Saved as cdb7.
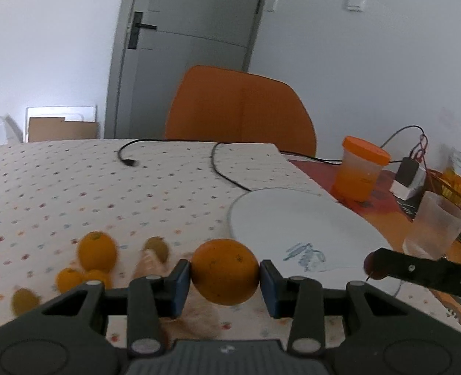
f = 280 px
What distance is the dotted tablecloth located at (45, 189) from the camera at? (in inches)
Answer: 12.0 in
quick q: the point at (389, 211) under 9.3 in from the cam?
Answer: no
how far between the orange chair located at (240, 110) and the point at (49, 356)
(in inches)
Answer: 31.8 in
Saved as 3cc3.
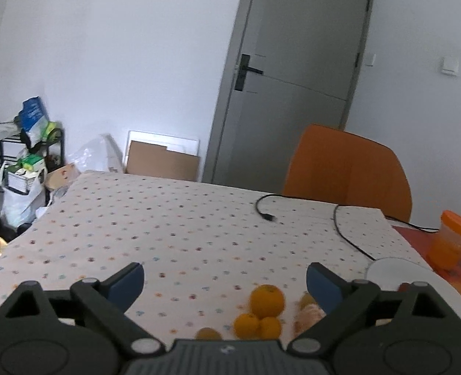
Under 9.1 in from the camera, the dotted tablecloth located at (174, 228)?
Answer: no
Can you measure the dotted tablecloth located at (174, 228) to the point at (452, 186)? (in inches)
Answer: 43.0 in
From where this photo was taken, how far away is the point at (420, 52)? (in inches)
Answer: 40.7 in
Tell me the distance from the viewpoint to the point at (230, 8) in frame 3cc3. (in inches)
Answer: 56.2 in
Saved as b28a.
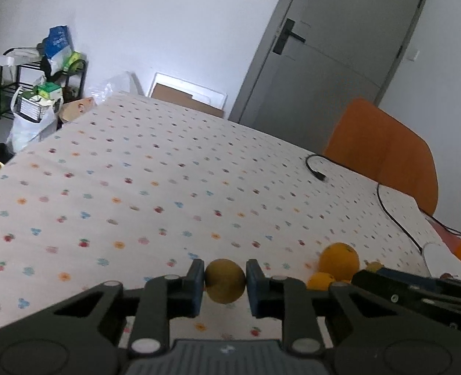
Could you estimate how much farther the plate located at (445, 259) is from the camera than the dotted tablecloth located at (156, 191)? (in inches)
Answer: 2.6 in
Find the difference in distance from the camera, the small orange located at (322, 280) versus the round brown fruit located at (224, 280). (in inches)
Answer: 2.8 in
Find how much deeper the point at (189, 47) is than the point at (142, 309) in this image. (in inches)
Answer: 55.2 in
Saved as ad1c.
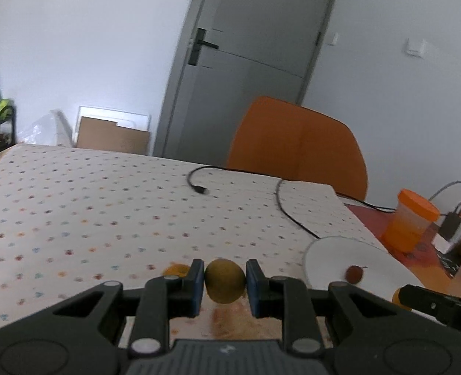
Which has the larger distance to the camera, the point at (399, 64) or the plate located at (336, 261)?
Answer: the point at (399, 64)
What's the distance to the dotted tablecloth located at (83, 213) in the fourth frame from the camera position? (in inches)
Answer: 12.1 in
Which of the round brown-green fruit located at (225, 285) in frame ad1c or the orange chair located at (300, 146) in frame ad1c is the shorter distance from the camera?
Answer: the round brown-green fruit
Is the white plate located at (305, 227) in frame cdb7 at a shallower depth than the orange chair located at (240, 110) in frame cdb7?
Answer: yes
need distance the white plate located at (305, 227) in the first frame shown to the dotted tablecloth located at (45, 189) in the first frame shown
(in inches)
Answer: 13.8 in
